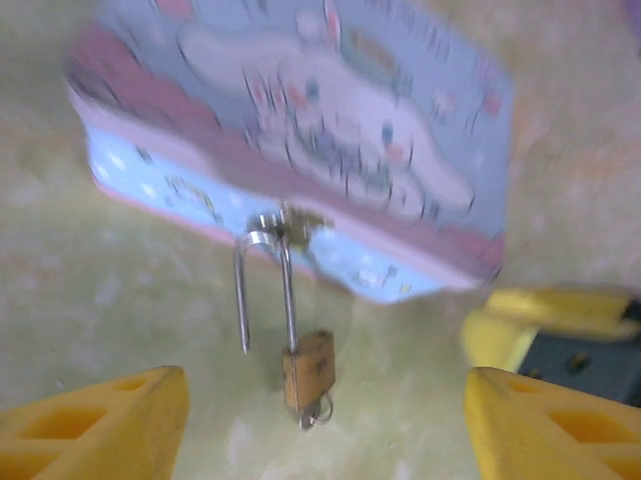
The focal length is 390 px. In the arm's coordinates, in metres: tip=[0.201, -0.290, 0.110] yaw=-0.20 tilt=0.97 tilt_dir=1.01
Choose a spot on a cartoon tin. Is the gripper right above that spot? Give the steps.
Cartoon tin: at (331, 150)
Going straight down, the gripper lands at: (225, 374)
Gap right in the image ~ 0.012 m
Gap up in the image ~ 0.077 m
Image right, in the arm's axes = (cos(yaw), sin(yaw)) = (cos(-0.20), sin(-0.20)) = (0.980, -0.199)
Image up, in the arm's axes = (-sin(yaw), cos(yaw)) = (0.199, 0.980)
Move = gap right * image right + gap up * image up = 0.012 * (0.980, -0.199) + 0.077 * (0.199, 0.980) = (0.027, 0.073) m
Target = tip + move = (0.201, -0.290) + (0.027, 0.073) = (0.228, -0.217) m
Distance to move = sqrt(0.027**2 + 0.073**2) = 0.078 m
Lined up (within 0.02 m)? 0.078 >= 0.02, so no
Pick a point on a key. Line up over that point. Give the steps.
Key: at (314, 414)
Going straight down, the gripper lands at: (225, 374)
Gap right in the image ~ 0.043 m
Gap up in the image ~ -0.017 m
Image right, in the arm's axes = (cos(yaw), sin(yaw)) = (cos(-0.20), sin(-0.20)) = (0.980, -0.199)
Image up, in the arm's axes = (-sin(yaw), cos(yaw)) = (0.199, 0.980)
Move = gap right * image right + gap up * image up = 0.043 * (0.980, -0.199) + (-0.017) * (0.199, 0.980) = (0.039, -0.025) m
Target = tip + move = (0.201, -0.290) + (0.039, -0.025) = (0.240, -0.315) m
Distance to move = sqrt(0.039**2 + (-0.025)**2) = 0.046 m
Lined up to begin with (within 0.02 m)? 0.046 >= 0.02, so no
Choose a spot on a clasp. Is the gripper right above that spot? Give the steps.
Clasp: at (290, 222)
Going straight down, the gripper lands at: (225, 374)
Gap right in the image ~ 0.007 m
Gap up in the image ~ 0.056 m
Image right, in the arm's axes = (cos(yaw), sin(yaw)) = (cos(-0.20), sin(-0.20)) = (0.980, -0.199)
Image up, in the arm's axes = (-sin(yaw), cos(yaw)) = (0.199, 0.980)
Move = gap right * image right + gap up * image up = 0.007 * (0.980, -0.199) + 0.056 * (0.199, 0.980) = (0.018, 0.053) m
Target = tip + move = (0.201, -0.290) + (0.018, 0.053) = (0.219, -0.237) m
Distance to move = sqrt(0.018**2 + 0.053**2) = 0.056 m
Lined up (within 0.02 m)? 0.056 >= 0.02, so no
